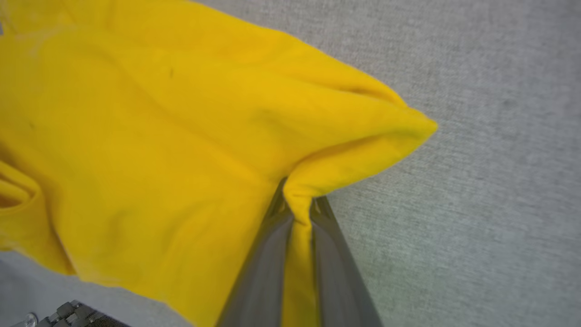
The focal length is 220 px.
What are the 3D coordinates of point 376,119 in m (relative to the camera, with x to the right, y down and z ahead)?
(0.032, -0.016, 0.084)

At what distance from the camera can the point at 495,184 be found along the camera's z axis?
3.52 inches

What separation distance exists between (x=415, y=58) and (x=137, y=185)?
146 mm

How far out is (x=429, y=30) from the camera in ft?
0.31

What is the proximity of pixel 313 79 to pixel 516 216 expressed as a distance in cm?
10.1

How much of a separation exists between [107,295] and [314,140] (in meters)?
0.16

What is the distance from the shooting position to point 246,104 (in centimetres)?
9.4

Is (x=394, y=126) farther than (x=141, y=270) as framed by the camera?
No

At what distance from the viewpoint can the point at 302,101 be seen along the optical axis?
0.09 m

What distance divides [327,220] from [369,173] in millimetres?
30

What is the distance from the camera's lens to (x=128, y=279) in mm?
119

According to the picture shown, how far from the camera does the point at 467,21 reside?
0.09 metres

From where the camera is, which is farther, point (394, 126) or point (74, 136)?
point (74, 136)

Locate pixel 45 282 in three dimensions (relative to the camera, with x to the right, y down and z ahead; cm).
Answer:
(-17.5, 8.6, 14.9)

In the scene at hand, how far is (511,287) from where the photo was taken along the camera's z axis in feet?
0.30

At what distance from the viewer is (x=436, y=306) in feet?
0.32

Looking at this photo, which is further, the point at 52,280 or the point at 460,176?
the point at 52,280

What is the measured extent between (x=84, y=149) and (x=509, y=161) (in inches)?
8.19

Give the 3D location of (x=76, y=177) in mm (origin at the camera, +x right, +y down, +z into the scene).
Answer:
(-121, 9, 123)

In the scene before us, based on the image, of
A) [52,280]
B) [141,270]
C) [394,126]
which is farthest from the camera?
[52,280]

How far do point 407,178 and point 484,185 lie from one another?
0.100 feet

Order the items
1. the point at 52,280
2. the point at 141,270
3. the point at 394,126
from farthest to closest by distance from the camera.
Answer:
the point at 52,280 → the point at 141,270 → the point at 394,126

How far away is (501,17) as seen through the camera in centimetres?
8.9
